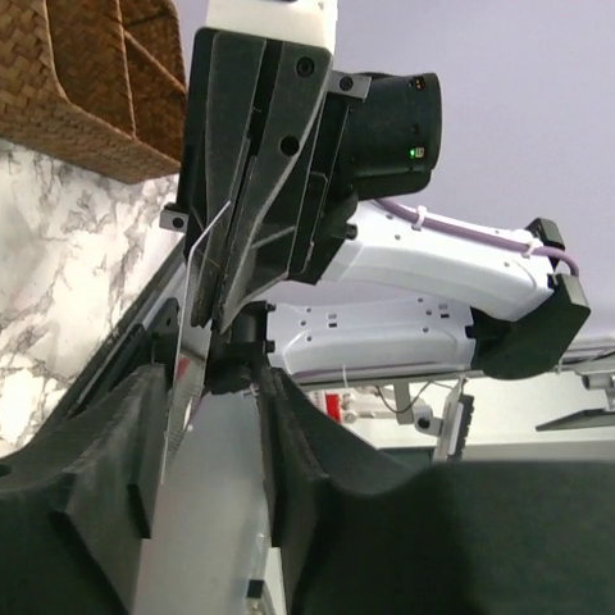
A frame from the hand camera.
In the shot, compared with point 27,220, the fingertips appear lower.
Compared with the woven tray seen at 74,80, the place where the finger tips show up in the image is lower.
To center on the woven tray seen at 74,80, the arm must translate left.
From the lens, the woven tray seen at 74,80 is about 443 mm away.
